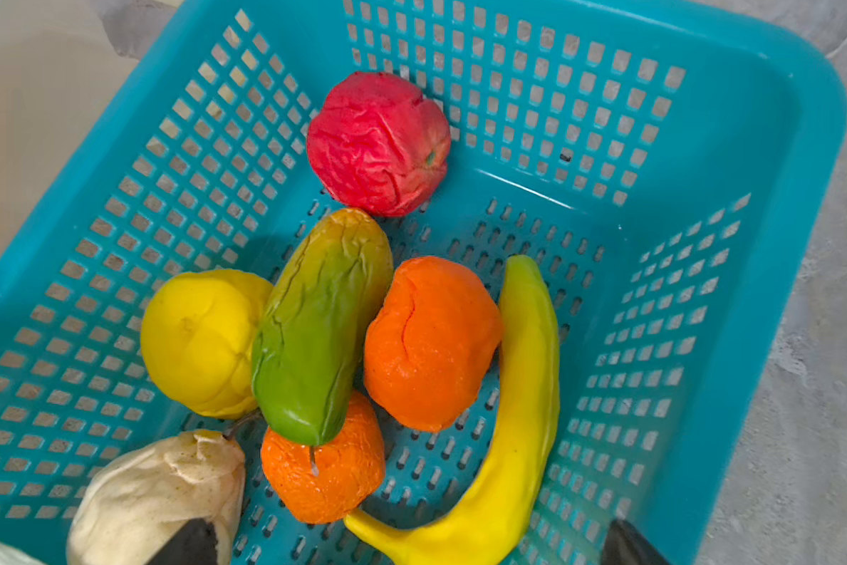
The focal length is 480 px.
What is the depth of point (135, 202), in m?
0.223
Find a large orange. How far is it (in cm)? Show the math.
Position in the image: (432, 343)
Endpoints: (373, 320), (488, 369)
Size in pixels = sqrt((488 - 373)^2 + (369 - 320)^2) = 125 px
Actual size ≈ 5.0 cm
Distance from the camera = focal length * actual size / size in pixels = 480 * 5.0 / 125 = 19.2 cm
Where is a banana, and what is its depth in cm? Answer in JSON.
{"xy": [518, 420], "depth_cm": 20.3}
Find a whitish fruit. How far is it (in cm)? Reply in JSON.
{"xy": [151, 495], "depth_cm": 20.0}
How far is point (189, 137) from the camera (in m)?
0.240
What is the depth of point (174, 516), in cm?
19.7
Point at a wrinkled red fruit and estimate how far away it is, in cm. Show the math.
Position in the image: (377, 144)
Endpoints: (322, 108), (439, 184)
Size in pixels = sqrt((439 - 322)^2 + (184 - 108)^2) = 140 px
Actual size ≈ 6.8 cm
Distance from the camera = focal length * actual size / size in pixels = 480 * 6.8 / 140 = 23.3 cm
